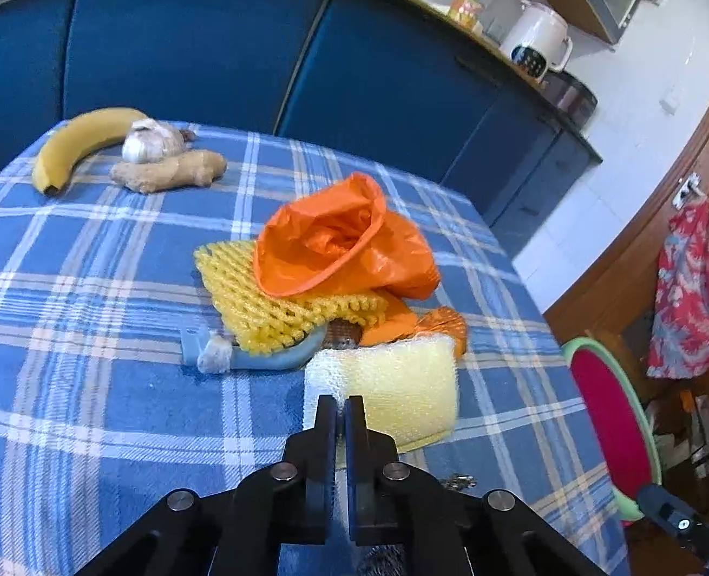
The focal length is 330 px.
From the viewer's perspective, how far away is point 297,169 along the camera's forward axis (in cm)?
30.1

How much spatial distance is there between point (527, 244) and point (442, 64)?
3.542 feet

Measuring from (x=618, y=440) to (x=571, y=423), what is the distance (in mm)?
274

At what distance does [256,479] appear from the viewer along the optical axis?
0.07 m

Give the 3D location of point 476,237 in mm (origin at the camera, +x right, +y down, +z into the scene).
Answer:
(141, -60, 366)

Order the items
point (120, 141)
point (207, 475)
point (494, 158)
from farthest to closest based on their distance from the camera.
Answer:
1. point (494, 158)
2. point (120, 141)
3. point (207, 475)

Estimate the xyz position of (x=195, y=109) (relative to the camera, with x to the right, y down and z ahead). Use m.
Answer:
(-0.247, -0.291, 0.432)

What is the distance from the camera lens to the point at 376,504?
65 mm

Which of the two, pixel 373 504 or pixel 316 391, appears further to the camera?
pixel 316 391

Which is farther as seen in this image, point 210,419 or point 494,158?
point 494,158

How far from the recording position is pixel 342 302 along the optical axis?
0.500ft

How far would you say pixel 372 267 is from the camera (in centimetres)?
15.3

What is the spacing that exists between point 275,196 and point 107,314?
162mm

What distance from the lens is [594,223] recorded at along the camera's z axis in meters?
1.11

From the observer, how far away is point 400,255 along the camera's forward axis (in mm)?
160

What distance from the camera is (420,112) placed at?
2.059ft

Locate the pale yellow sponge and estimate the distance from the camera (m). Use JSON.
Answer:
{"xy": [394, 381], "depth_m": 0.137}

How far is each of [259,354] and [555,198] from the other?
1.43m
